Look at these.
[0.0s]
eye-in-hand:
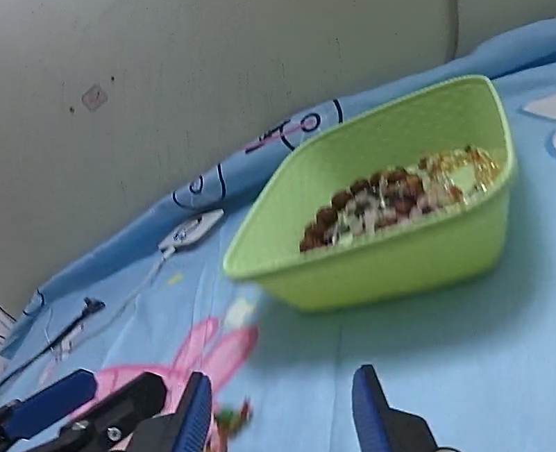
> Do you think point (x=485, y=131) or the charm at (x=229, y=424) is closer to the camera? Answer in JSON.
{"value": "charm at (x=229, y=424)"}
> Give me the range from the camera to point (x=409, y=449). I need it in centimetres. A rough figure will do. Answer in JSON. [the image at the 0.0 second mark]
{"value_cm": 8}
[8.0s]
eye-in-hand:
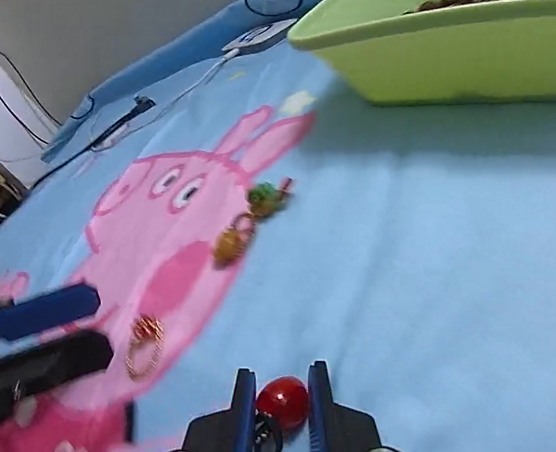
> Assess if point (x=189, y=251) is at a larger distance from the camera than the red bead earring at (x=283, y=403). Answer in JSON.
{"value": true}
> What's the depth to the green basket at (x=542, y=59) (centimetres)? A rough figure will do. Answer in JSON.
{"value_cm": 13}
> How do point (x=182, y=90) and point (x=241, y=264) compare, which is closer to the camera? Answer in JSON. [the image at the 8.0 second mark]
{"value": "point (x=241, y=264)"}
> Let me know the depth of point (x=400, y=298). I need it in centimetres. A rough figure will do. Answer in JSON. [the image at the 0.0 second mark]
{"value_cm": 22}
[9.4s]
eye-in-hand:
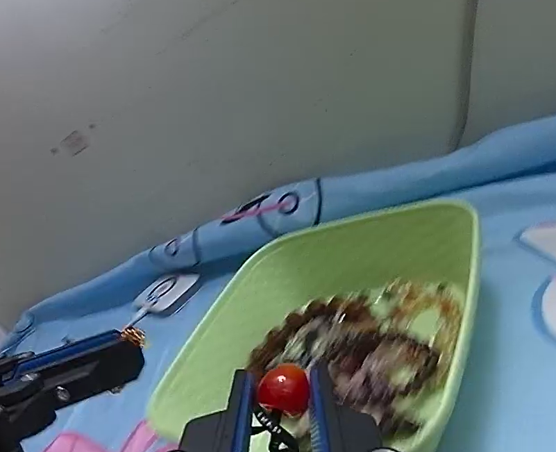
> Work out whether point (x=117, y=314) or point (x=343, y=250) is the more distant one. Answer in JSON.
{"value": "point (x=117, y=314)"}
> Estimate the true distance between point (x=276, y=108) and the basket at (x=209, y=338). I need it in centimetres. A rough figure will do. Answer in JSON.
{"value_cm": 21}
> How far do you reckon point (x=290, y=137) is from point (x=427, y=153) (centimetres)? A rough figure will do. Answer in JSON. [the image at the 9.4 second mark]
{"value_cm": 12}
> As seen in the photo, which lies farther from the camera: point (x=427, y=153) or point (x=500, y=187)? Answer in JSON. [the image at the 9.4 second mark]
{"value": "point (x=427, y=153)"}
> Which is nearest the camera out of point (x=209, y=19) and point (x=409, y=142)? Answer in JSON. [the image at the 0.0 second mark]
{"value": "point (x=409, y=142)"}
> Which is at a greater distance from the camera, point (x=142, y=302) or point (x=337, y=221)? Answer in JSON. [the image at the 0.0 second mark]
{"value": "point (x=142, y=302)"}
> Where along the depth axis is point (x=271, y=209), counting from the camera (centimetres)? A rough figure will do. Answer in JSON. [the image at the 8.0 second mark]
{"value_cm": 20}
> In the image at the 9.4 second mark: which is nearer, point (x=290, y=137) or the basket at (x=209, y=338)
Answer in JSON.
{"value": "basket at (x=209, y=338)"}
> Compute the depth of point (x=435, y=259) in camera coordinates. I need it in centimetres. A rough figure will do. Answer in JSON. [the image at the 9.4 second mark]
{"value_cm": 25}
